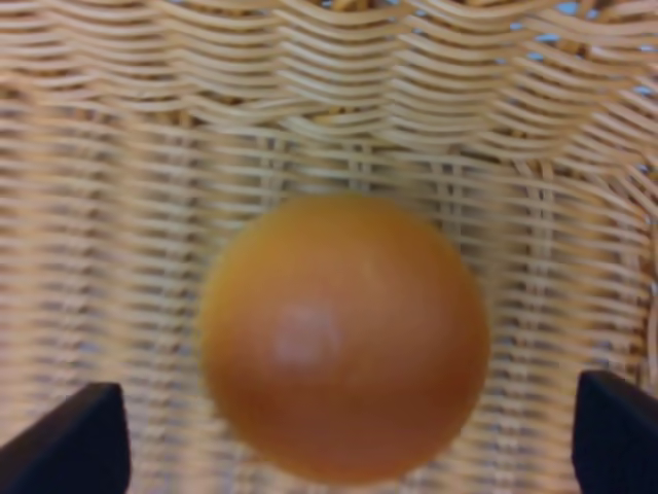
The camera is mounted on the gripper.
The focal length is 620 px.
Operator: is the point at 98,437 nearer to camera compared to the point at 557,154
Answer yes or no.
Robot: yes
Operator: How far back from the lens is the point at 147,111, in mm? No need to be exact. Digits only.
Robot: 156
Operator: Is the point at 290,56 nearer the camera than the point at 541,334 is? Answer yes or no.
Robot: yes
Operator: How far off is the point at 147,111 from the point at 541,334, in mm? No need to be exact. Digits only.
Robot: 122
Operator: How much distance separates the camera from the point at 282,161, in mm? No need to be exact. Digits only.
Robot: 160
